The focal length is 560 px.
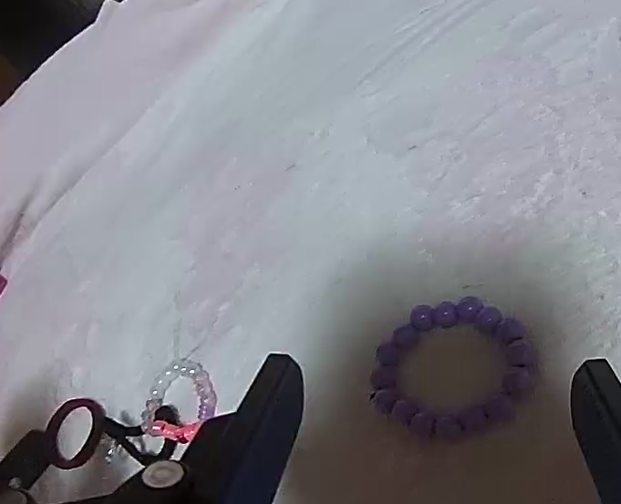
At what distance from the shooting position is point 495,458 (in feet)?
0.538

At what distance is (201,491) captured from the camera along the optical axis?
8.1 centimetres

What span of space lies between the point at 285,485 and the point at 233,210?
0.167m

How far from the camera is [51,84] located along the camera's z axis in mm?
638

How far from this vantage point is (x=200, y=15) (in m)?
0.555

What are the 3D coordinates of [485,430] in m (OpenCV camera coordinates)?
(0.055, 0.059, 0.171)

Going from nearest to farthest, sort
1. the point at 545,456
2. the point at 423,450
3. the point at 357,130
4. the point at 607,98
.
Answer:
the point at 545,456 < the point at 423,450 < the point at 607,98 < the point at 357,130

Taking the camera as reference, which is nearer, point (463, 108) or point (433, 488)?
point (433, 488)

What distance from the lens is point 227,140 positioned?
1.243 ft

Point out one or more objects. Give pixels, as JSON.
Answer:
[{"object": "purple bead bracelet", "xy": [455, 367]}]

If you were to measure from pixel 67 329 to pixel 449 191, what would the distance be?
0.311 metres

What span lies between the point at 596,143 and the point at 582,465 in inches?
4.98

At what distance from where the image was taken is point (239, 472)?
87 millimetres

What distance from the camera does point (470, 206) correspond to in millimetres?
222

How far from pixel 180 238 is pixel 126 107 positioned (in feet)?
0.902

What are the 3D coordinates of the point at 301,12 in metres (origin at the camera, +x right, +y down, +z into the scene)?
(-0.014, -0.197, 0.436)

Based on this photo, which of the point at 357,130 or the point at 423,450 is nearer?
the point at 423,450

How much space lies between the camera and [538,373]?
6.68 inches
